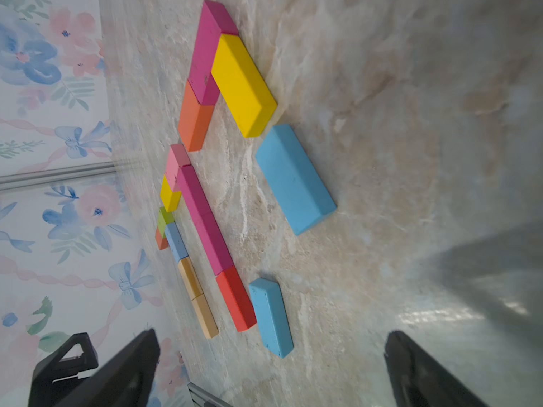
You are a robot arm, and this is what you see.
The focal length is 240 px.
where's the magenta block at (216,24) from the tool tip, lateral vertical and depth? It's 42 mm to the left, 118 mm up and 131 mm forward.
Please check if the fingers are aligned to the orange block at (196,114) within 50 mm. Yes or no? no
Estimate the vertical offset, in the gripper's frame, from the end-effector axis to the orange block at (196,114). The up/down move of the end effector in its own frame that lines it up with the orange block at (196,114) is 62 mm up.
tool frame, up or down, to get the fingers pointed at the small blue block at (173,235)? For pointing at the small blue block at (173,235), the required vertical shift in the gripper frame is down.
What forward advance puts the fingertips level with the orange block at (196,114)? Around 163 mm to go.
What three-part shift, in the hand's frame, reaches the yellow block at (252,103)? About 17 mm to the left, 75 mm up and 100 mm forward.
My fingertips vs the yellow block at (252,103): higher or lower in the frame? In the frame, the fingertips appear lower than the yellow block at (252,103).
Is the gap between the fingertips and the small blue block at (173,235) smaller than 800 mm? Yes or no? yes
